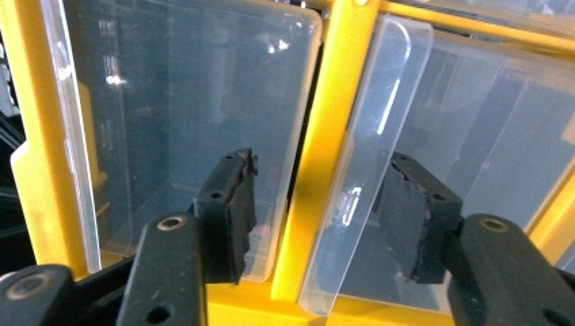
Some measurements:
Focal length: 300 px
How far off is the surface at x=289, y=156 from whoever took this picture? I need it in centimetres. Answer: 10.9
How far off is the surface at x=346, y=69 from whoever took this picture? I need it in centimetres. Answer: 8.8
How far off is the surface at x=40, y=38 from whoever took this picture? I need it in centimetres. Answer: 8.4
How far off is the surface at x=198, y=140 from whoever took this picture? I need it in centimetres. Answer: 11.6
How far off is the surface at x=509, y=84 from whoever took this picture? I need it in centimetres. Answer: 9.3
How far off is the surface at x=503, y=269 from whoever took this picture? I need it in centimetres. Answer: 5.6
